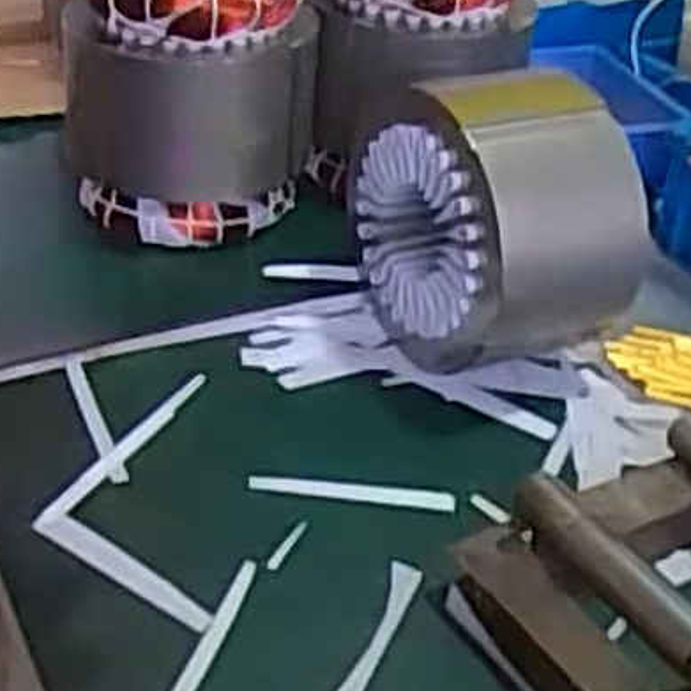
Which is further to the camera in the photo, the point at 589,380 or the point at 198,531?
the point at 589,380

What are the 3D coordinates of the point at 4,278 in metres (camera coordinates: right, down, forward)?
(-0.200, -0.039, 0.749)

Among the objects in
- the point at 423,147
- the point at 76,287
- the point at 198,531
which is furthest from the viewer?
the point at 76,287

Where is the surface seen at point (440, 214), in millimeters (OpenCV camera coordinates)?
(48, -67, 663)

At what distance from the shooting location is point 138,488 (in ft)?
2.073

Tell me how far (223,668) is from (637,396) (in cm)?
29.0

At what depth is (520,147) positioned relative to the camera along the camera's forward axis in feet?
2.112

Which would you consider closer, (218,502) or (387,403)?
(218,502)

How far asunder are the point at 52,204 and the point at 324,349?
0.727ft

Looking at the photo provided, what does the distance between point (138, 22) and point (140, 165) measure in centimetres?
18.9

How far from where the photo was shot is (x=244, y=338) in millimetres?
724

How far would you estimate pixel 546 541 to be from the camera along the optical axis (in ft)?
1.902

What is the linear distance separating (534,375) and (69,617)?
0.297 meters

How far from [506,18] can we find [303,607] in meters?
0.404

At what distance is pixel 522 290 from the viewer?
26.17 inches

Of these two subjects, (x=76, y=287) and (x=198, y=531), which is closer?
(x=198, y=531)

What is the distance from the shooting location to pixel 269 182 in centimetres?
80.2

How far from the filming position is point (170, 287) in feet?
2.454

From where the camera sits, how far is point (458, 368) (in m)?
0.712

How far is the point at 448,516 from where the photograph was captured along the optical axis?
0.631 m

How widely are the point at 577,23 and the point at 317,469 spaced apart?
18.52 inches

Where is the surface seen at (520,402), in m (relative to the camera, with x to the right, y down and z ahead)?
(0.092, 0.029, 0.705)

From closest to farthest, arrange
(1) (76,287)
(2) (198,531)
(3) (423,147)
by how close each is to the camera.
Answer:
1. (2) (198,531)
2. (3) (423,147)
3. (1) (76,287)
